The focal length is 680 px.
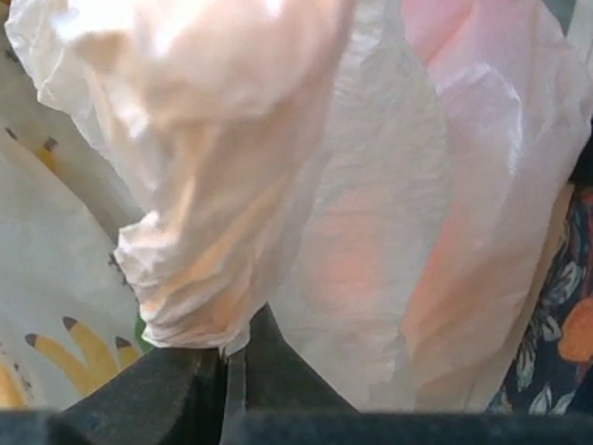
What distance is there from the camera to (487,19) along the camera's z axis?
26.8 centimetres

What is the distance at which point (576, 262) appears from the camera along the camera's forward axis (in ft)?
0.906

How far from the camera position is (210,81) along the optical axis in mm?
83

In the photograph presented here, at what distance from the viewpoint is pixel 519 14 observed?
0.274 meters

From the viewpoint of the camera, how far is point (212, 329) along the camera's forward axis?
0.104m

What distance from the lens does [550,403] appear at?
0.834 feet

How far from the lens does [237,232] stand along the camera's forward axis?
0.317 ft

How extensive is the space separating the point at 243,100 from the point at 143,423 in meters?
0.040

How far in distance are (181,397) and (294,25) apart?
4.8cm

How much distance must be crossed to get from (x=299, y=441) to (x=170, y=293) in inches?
2.62

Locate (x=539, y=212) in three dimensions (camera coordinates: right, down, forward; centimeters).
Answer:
(9.8, -0.4, 27.8)

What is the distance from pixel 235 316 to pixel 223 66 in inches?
1.61

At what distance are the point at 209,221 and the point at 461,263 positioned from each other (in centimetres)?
19.2

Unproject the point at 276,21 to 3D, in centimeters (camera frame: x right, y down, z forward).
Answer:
(-0.3, -2.5, 8.3)

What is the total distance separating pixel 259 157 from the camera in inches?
3.56

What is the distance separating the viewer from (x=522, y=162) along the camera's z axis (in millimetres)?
266

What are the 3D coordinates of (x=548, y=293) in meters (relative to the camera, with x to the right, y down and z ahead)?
(0.106, 0.030, 0.291)
